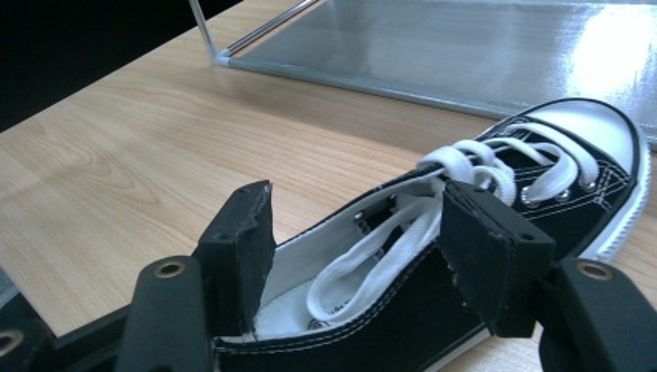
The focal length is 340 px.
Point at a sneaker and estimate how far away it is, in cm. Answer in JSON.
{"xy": [532, 158], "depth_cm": 16.1}
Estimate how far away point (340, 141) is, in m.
0.283
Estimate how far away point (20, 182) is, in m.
0.324
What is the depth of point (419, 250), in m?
0.124
